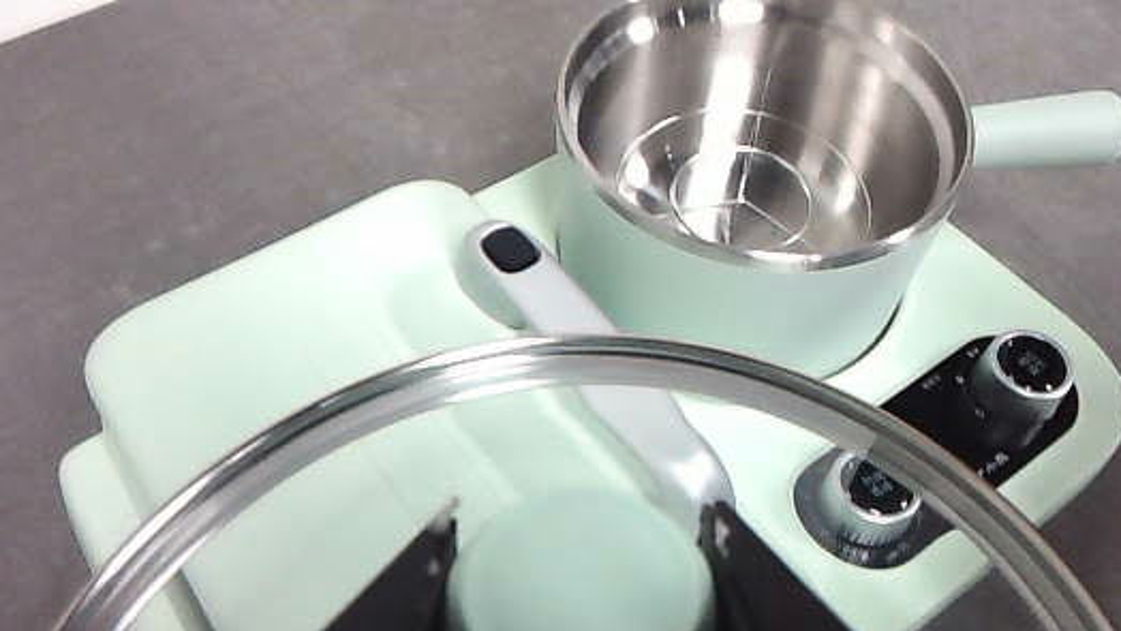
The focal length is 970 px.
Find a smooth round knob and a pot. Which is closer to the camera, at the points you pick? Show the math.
Smooth round knob: at (1023, 373), depth ~ 38.2 cm
Pot: at (771, 146), depth ~ 44.0 cm
Comparison: 38.2 < 44.0
Closer to the camera: smooth round knob
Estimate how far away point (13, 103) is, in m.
0.562
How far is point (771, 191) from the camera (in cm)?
44.3
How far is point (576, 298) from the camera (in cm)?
33.1
